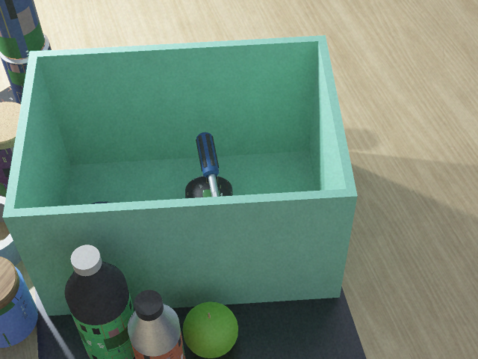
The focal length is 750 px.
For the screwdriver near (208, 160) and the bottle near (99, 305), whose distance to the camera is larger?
screwdriver
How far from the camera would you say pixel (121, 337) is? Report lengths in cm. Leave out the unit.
86.4
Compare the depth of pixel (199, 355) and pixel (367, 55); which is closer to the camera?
pixel (199, 355)
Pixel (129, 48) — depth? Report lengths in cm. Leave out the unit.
96.1
